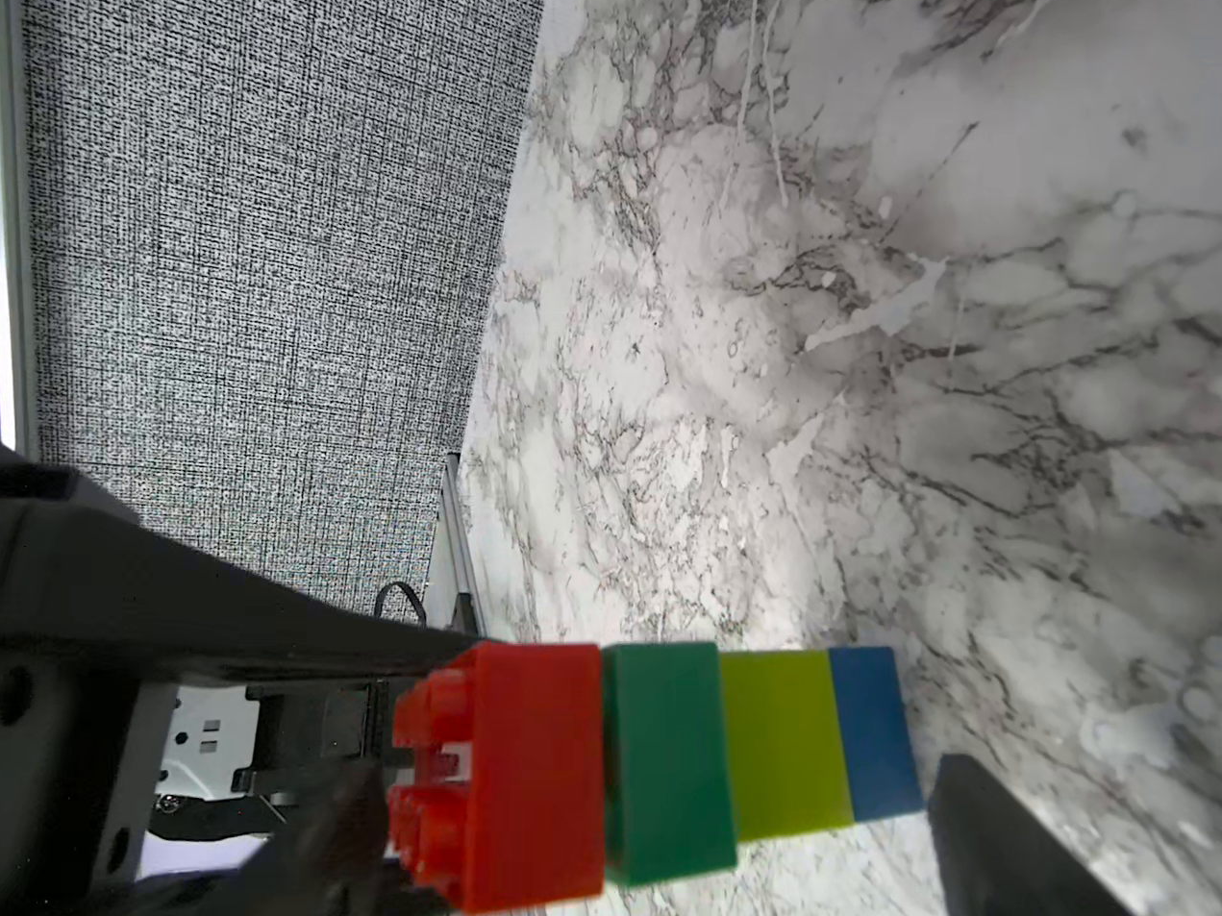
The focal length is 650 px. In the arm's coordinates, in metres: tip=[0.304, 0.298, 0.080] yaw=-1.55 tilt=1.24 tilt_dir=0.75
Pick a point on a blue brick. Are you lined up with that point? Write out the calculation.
Blue brick: at (878, 749)
Spot straight below the gripper: (656, 805)
Error right in the picture ≈ -0.017 m (measured in the arm's xy plane; from this camera angle, the point appears right of the landing spot)
Error up in the picture ≈ 0.003 m
Picture right, in the arm's axes = (cos(yaw), sin(yaw)) = (cos(-1.55), sin(-1.55)) = (0.021, -1.000)
Picture up, in the arm's axes = (-sin(yaw), cos(yaw)) = (1.000, 0.021)
Move = error right × picture right + error up × picture up = -0.017 × (0.021, -1.000) + 0.003 × (1.000, 0.021) = (0.003, 0.017) m
Goal = tip + move = (0.304, 0.298) + (0.003, 0.017) = (0.307, 0.315) m
Distance to move = √(0.003² + 0.017²) = 0.017 m
Lined up (within 0.02 m)? 0.017 < 0.02, so yes
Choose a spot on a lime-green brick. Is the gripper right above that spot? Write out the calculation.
Lime-green brick: at (787, 769)
Spot straight below the gripper: (656, 805)
Error right in the picture ≈ -0.018 m (measured in the arm's xy plane; from this camera angle, the point appears right of the landing spot)
Error up in the picture ≈ 0.000 m
Picture right, in the arm's axes = (cos(yaw), sin(yaw)) = (cos(-1.55), sin(-1.55)) = (0.021, -1.000)
Picture up, in the arm's axes = (-sin(yaw), cos(yaw)) = (1.000, 0.021)
Move = error right × picture right + error up × picture up = -0.018 × (0.021, -1.000) + 0.000 × (1.000, 0.021) = (0.000, 0.018) m
Goal = tip + move = (0.304, 0.298) + (0.000, 0.018) = (0.304, 0.316) m
Distance to move = √(0.000² + 0.018²) = 0.018 m
Lined up (within 0.02 m)? 0.018 < 0.02, so yes
